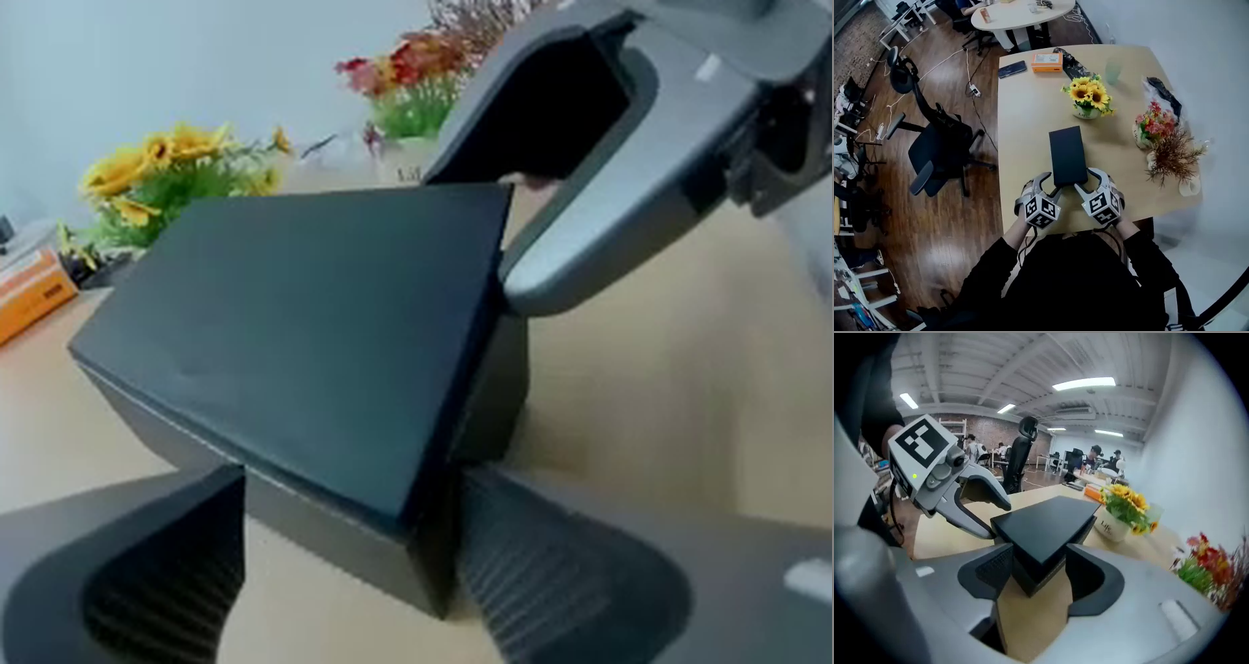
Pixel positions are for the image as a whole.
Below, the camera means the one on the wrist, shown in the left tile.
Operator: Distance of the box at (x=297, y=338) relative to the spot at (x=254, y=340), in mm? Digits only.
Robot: 15
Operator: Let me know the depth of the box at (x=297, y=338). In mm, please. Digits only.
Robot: 117
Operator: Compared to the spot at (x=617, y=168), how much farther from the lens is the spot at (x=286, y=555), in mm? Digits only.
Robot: 82
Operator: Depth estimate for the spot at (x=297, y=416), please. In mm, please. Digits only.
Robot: 107
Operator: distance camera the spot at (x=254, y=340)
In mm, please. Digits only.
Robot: 119
